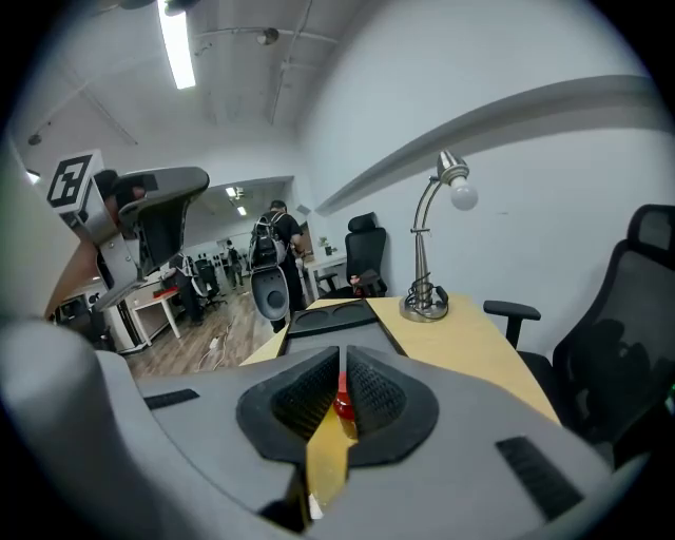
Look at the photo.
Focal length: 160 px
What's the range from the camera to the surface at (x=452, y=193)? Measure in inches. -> 8.9 in
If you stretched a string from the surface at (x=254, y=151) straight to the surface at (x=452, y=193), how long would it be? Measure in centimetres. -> 294.7 cm
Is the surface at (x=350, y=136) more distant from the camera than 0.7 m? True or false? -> True
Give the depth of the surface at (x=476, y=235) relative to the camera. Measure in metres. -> 0.720 m
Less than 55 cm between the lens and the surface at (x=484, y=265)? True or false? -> False
